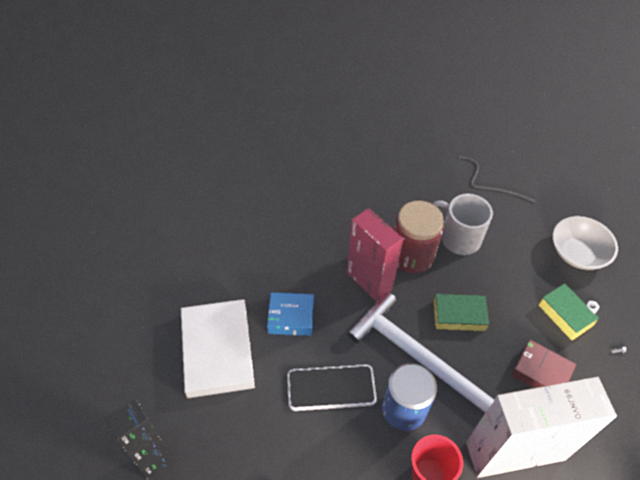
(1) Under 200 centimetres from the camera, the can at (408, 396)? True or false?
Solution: True
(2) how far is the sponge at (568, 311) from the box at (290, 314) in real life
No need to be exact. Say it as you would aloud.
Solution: Fifty centimetres
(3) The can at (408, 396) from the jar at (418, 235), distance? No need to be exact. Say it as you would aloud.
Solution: Thirty centimetres
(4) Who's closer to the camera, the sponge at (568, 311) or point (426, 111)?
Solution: The sponge at (568, 311)
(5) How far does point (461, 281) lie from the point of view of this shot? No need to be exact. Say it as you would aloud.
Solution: One hundred twenty-one centimetres
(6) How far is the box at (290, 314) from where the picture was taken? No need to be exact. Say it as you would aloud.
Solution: One hundred thirteen centimetres
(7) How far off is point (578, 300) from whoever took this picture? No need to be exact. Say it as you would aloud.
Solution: One hundred sixteen centimetres
